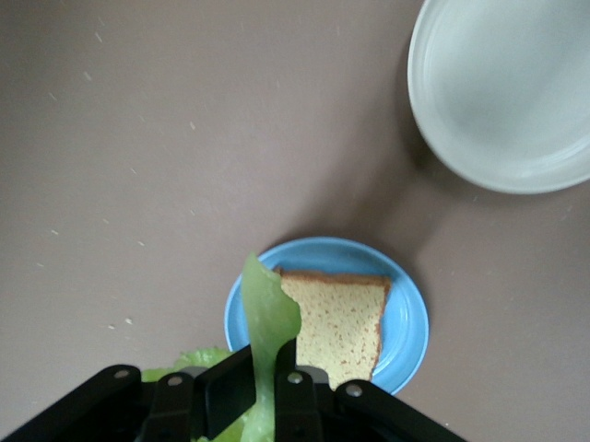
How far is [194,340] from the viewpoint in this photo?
40.9 centimetres

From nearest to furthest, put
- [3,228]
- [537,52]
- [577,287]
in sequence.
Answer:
[537,52]
[577,287]
[3,228]

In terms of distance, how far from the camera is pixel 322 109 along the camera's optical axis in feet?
1.045

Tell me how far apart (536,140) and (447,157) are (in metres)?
0.077

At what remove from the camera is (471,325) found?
1.194ft

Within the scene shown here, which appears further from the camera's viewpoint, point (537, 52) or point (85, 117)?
point (85, 117)

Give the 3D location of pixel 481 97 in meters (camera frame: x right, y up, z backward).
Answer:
(0.154, 0.105, -0.295)

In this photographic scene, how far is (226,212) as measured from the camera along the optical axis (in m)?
0.359

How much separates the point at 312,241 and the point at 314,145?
3.58 inches

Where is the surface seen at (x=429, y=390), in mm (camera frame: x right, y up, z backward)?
(146, -187, -393)

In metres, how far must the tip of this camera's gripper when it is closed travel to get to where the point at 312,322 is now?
0.193

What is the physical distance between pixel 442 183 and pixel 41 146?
1.303 feet

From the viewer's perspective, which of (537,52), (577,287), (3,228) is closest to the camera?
(537,52)

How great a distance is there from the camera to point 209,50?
1.032 ft

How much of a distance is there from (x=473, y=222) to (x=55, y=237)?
0.435 m

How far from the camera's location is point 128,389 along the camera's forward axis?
0.104 meters

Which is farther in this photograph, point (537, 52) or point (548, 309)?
point (548, 309)

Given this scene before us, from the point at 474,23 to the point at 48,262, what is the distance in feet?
1.591

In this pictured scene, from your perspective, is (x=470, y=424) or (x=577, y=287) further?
(x=470, y=424)

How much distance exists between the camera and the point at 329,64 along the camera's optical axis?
12.09 inches

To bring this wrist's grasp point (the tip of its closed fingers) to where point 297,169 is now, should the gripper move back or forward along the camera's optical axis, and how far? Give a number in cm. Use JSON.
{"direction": "forward", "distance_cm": 17.4}

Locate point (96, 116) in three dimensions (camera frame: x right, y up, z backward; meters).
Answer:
(-0.196, 0.103, -0.344)

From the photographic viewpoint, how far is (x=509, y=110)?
0.969ft

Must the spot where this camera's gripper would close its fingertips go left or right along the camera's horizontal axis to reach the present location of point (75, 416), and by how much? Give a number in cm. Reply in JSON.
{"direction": "left", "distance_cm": 4.7}

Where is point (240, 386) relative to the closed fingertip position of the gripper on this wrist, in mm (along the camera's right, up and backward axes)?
(-8, 4, 44)

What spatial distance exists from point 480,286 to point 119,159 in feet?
1.250

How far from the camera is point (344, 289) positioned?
347mm
